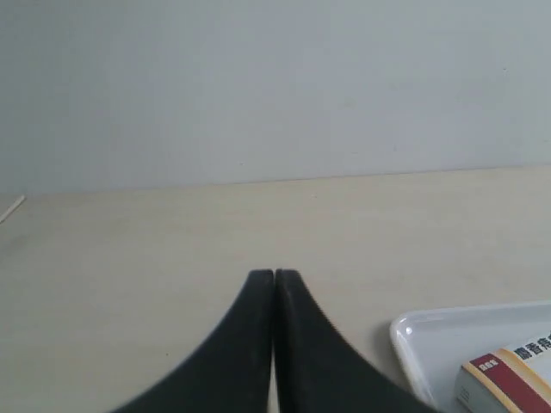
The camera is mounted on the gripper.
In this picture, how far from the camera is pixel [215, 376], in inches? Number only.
2.6

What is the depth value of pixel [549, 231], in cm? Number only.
54.5

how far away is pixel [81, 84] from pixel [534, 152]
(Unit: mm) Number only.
748

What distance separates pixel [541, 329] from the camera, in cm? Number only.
39.1

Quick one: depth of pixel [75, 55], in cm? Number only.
60.0

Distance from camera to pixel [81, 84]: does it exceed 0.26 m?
yep

